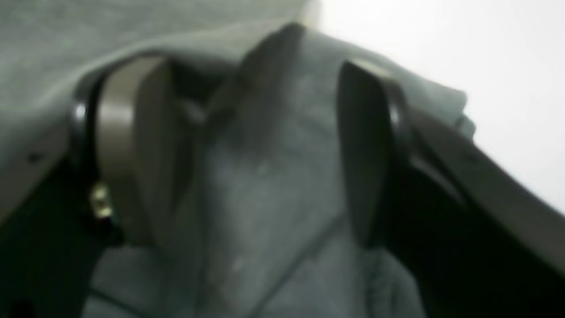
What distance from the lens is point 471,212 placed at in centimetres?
7.2

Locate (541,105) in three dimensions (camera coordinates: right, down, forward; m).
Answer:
(0.114, -0.024, 0.204)

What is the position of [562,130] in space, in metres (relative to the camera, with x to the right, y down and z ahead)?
(0.125, -0.014, 0.208)

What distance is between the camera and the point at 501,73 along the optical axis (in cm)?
19.7

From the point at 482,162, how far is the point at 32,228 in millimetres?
76

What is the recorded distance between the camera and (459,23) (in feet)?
0.62

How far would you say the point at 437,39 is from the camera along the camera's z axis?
187 mm

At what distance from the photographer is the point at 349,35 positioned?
0.18 m

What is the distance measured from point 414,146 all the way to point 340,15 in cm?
10.4

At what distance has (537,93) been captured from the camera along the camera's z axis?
0.20m

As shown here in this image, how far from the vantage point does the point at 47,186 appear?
73 mm

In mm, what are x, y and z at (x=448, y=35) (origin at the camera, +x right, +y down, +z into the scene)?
(69, -52, 188)

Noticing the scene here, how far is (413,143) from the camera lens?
0.283 feet

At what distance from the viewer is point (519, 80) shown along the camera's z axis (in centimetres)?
20.0
